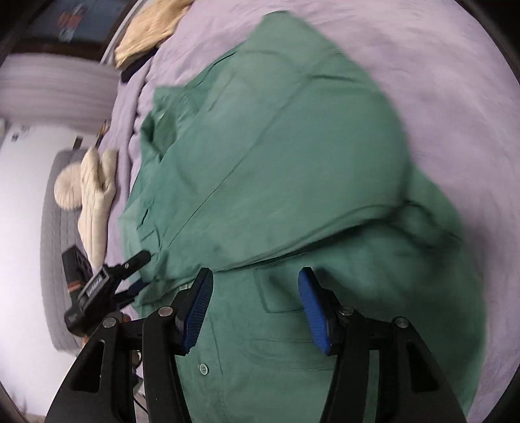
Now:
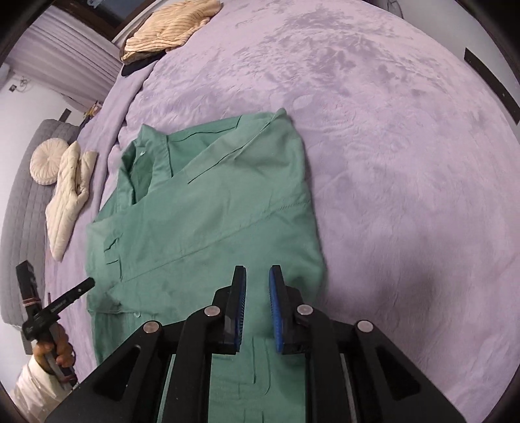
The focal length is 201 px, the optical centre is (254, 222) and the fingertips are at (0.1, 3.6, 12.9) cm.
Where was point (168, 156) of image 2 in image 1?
[190, 101]
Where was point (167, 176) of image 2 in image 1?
[193, 117]
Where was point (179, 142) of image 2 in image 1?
[199, 84]
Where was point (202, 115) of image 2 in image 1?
[216, 54]
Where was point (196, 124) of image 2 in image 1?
[212, 61]
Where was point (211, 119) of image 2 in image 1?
[226, 51]
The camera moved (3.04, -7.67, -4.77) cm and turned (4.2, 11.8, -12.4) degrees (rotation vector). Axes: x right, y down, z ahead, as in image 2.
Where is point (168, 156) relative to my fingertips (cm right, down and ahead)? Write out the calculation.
In image 1: (190, 101)
Lens distortion: too large to triangulate
Depth ≈ 26.9 cm
Right of the camera ≈ -12.8 cm
Down from the camera ≈ -9.7 cm
Offset = (right, down, depth) - fingertips = (-12.8, -9.7, 26.9) - (0.1, 3.6, 12.9) = (-12.9, -13.3, 14.0) cm
Between the fingers? no
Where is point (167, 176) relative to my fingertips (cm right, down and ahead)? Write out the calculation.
In image 1: (193, 117)
Lens distortion: too large to triangulate
Depth ≈ 27.3 cm
Right of the camera ≈ -12.9 cm
Down from the camera ≈ -6.8 cm
Offset = (right, down, depth) - fingertips = (-12.9, -6.8, 27.3) - (0.1, 3.6, 12.9) = (-13.0, -10.4, 14.4) cm
Between the fingers? no
